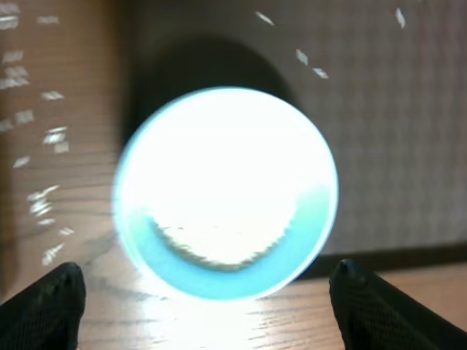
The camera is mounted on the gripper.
Would a 9 centimeters slot accommodate the bowl widthwise?
Answer: No
How far is the bowl from me, looking through this camera? Answer in centimeters. Number only.
Answer: 20.3
